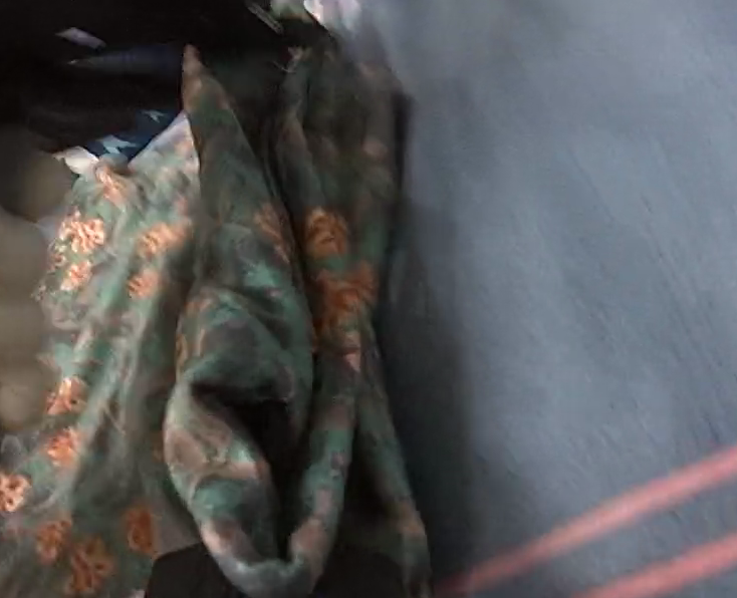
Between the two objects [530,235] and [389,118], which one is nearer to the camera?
[530,235]

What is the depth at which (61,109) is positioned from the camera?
12.9 centimetres

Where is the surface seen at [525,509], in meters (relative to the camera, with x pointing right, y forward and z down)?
(0.033, 0.116, 0.041)

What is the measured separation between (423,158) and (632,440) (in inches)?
4.93

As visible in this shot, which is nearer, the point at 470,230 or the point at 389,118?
the point at 470,230

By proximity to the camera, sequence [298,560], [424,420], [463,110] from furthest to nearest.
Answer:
[463,110], [424,420], [298,560]

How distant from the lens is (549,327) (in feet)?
0.447

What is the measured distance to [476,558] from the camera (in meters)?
0.116

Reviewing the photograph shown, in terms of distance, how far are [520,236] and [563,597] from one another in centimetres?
9.0

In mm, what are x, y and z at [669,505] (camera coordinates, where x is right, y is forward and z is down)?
(56, 98, 35)

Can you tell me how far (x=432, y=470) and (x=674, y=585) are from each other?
0.203 feet

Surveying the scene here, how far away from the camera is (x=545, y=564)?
10.6 cm

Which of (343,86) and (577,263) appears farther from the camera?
(343,86)

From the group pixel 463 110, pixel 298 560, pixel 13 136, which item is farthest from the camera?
pixel 463 110

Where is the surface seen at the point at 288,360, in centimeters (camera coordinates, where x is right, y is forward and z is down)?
(-1.5, 11.8, 1.2)

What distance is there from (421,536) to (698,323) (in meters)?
0.071

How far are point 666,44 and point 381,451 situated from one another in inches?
5.45

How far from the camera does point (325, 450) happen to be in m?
0.113

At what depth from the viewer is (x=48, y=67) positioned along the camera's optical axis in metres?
0.127

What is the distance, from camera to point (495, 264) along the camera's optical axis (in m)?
0.157

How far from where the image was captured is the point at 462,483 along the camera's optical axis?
128 mm

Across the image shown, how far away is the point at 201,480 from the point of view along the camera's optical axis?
0.092 m

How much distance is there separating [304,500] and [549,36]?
173mm
